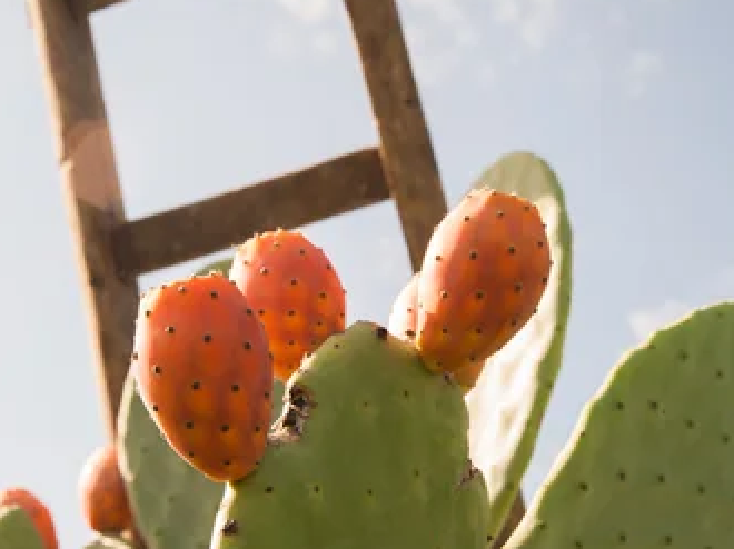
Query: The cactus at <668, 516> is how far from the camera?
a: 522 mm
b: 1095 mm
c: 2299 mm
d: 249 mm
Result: b
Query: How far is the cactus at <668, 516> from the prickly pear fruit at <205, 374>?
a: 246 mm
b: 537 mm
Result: a
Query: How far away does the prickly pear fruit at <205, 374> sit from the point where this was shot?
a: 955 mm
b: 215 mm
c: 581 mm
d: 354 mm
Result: a
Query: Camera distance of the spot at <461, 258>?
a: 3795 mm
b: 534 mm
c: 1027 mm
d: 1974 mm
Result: c
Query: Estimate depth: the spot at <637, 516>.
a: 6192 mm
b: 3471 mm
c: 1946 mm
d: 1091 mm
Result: d
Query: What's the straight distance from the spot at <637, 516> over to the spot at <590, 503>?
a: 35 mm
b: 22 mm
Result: b
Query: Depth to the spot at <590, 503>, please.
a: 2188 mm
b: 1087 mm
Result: b
